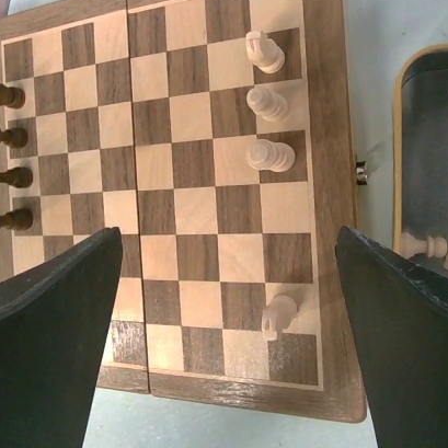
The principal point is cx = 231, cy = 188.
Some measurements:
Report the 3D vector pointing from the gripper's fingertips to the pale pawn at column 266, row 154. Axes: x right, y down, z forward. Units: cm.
1.9, -3.3, 6.3

